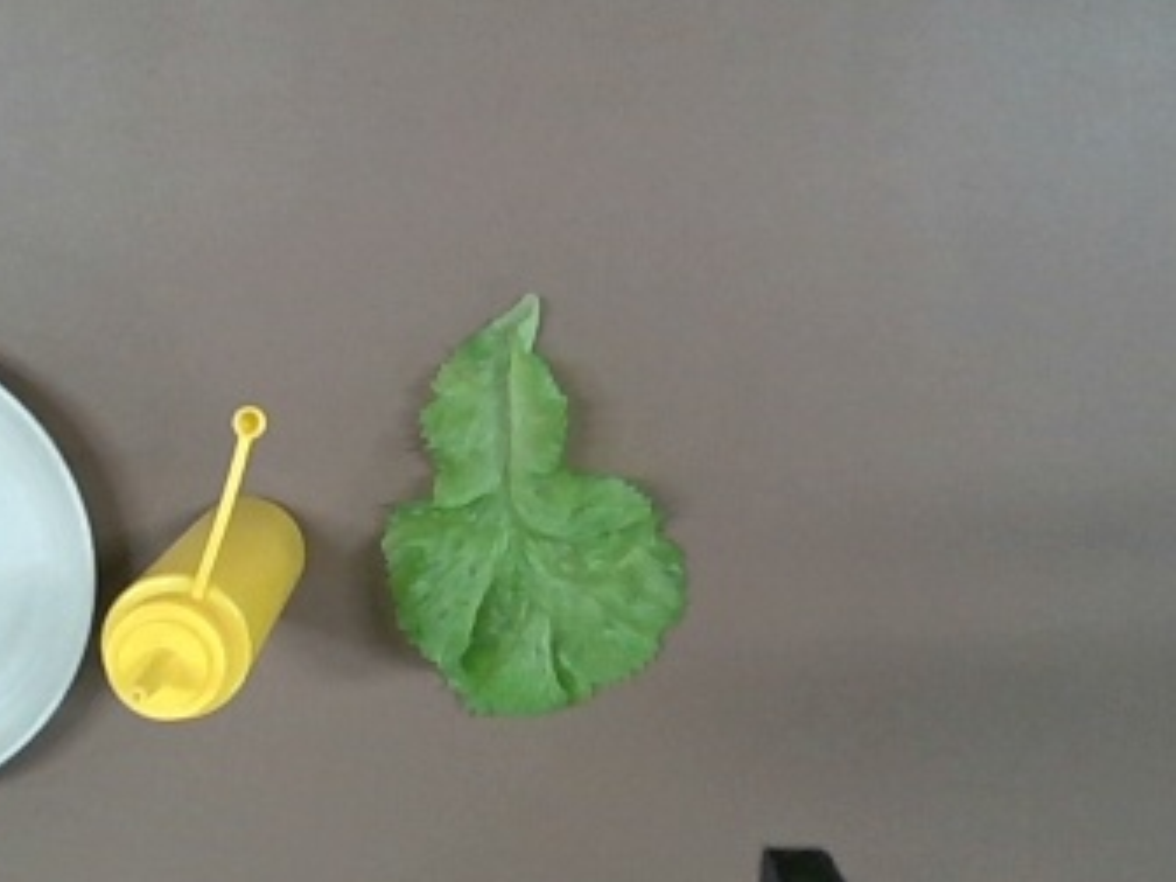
Prompt: Compute the real length of the lettuce leaf.
Response: ~14.2cm

Prompt: Please work out how wide the lettuce leaf is.
Response: ~9.8cm

Prompt: Camera-to-yellow squeeze bottle range?
Response: ~41.7cm

Prompt: i need the depth for the lettuce leaf
Response: ~54.2cm

